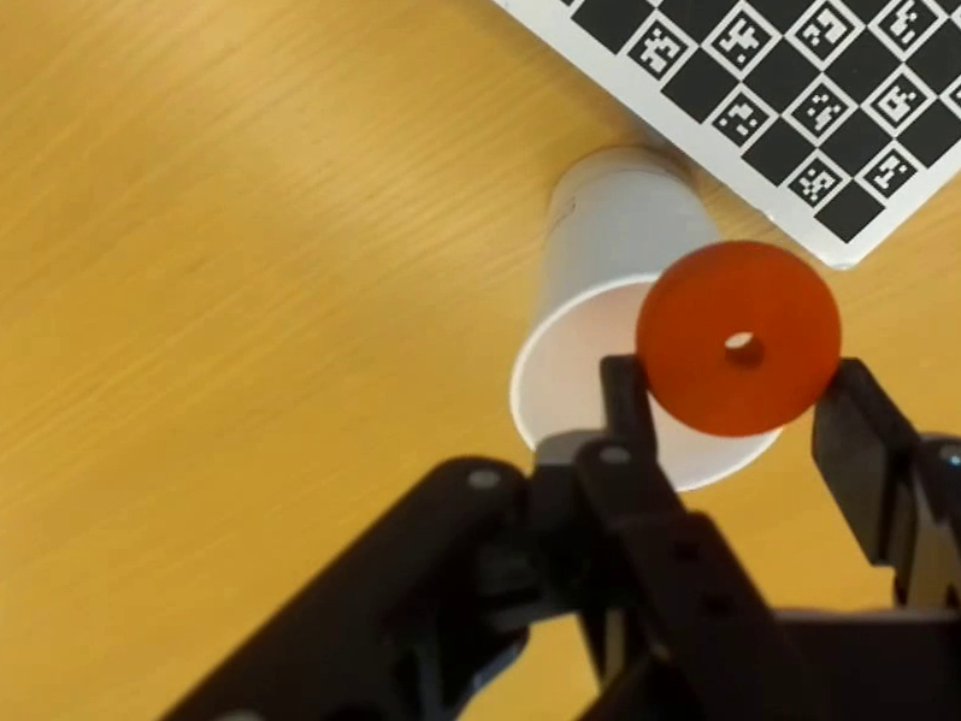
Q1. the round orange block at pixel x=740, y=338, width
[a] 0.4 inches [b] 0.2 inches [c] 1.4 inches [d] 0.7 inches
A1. c

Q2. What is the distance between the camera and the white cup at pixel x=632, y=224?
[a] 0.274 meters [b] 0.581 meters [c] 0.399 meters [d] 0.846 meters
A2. a

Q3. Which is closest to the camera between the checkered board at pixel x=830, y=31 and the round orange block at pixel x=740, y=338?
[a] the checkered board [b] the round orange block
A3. b

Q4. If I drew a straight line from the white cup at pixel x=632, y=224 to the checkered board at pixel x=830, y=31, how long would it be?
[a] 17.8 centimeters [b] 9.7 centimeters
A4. b

